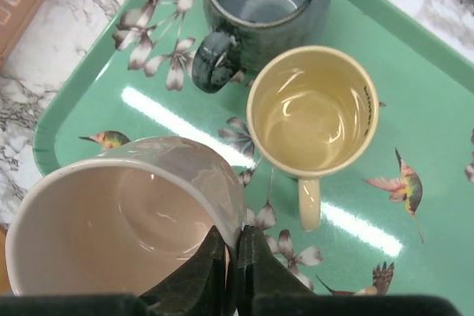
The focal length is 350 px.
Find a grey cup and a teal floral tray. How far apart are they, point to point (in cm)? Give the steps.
Grey cup: at (257, 26), depth ≈ 22.4 cm
Teal floral tray: at (451, 124), depth ≈ 29.5 cm
Difference in the image plane ≈ 17.5 cm
Depth difference = 29.5 - 22.4 = 7.1 cm
Distance = sqrt(difference in the image plane^2 + depth difference^2) = sqrt(17.5^2 + 7.1^2) = 18.9 cm
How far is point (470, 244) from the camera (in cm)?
29.4
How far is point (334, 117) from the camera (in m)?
0.297
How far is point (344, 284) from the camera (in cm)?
30.6
